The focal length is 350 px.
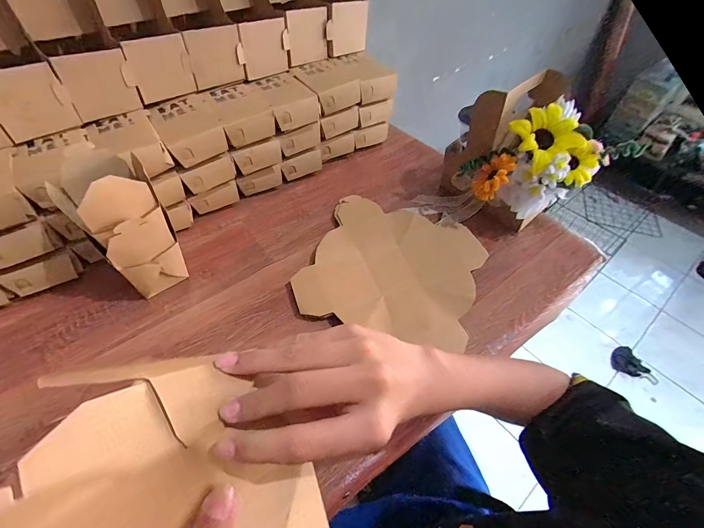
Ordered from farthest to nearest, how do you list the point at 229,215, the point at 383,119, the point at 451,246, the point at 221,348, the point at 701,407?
the point at 701,407 > the point at 383,119 > the point at 229,215 > the point at 451,246 > the point at 221,348

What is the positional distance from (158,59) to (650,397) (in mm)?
1761

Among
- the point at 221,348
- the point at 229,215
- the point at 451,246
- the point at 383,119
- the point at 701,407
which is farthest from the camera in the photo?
the point at 701,407

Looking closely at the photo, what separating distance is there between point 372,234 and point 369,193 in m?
0.182

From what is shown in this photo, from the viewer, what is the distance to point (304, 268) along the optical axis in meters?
0.543

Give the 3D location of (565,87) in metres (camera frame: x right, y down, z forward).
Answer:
(0.303, -0.250, 0.491)

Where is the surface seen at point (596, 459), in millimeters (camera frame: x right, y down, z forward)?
(203, 162, 287)

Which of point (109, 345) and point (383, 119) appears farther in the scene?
point (383, 119)

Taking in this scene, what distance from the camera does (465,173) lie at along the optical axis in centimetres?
61.0

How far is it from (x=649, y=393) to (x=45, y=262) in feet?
5.808

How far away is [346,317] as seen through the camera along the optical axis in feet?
1.597

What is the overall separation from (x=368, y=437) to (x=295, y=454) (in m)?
0.039

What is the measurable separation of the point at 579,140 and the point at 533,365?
13.59 inches

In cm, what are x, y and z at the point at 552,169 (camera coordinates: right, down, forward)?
(28.7, -13.5, 49.4)

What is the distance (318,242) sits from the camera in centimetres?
58.4

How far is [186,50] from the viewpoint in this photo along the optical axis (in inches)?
22.32

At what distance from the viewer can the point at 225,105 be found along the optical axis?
59.8 centimetres

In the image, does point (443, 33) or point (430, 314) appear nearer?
point (430, 314)

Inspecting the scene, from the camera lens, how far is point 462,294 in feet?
1.706

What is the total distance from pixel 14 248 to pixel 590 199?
2.161m

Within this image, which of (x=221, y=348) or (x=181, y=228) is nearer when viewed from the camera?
(x=221, y=348)

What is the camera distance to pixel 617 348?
1311 mm

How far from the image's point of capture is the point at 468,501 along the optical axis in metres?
0.503
